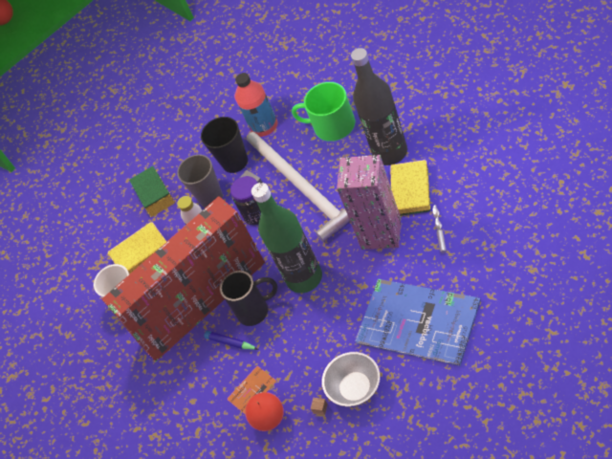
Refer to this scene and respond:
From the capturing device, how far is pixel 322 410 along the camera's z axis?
1.915m

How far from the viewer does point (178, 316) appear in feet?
6.754

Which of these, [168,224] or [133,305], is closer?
[133,305]

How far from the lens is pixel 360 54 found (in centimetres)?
198.8

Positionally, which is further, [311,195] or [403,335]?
[311,195]

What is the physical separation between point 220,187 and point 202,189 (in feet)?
0.227

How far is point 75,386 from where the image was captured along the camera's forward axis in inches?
82.95

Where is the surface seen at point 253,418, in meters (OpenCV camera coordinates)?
(-0.094, 0.339, 1.901)

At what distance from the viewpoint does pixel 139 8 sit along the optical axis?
269.6cm

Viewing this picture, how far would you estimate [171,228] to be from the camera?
7.441ft

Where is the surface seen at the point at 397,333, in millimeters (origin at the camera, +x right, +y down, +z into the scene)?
(170, 194, 1974)

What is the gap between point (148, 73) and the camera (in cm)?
255.3

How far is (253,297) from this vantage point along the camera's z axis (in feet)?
6.622

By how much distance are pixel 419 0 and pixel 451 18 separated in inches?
4.10

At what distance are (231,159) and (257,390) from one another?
1.741 feet

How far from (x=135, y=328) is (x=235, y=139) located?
0.475 metres

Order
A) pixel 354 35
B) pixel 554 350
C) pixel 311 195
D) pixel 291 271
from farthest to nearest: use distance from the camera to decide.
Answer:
pixel 354 35
pixel 311 195
pixel 291 271
pixel 554 350
